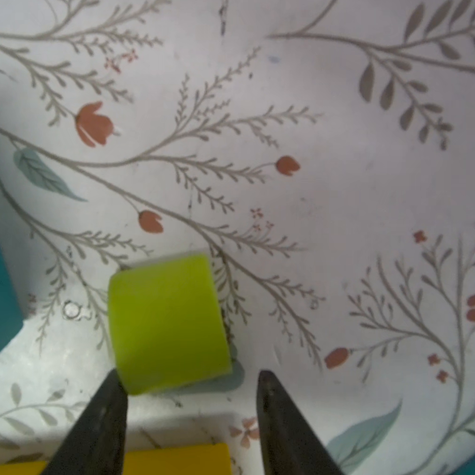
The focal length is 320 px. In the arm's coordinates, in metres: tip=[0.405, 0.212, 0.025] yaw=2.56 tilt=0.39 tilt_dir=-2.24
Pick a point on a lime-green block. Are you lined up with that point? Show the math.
Lime-green block: at (165, 323)
Going straight down, the gripper lands at: (192, 374)
Gap right in the picture: about -0.008 m
Gap up in the picture: about 0.023 m
Picture right, in the arm's axes = (cos(yaw), sin(yaw)) = (cos(2.56), sin(2.56)) = (-0.836, 0.549)
Picture up, in the arm's axes = (-sin(yaw), cos(yaw)) = (-0.549, -0.836)
Move = gap right * picture right + gap up * picture up = -0.008 * (-0.836, 0.549) + 0.023 * (-0.549, -0.836) = (-0.006, -0.024) m
Goal = tip + move = (0.405, 0.212) + (-0.006, -0.024) = (0.399, 0.188) m
Length of the move = sqrt((-0.006)^2 + (-0.024)^2) = 0.025 m
Lined up (within 0.02 m)? 0.025 >= 0.02, so no
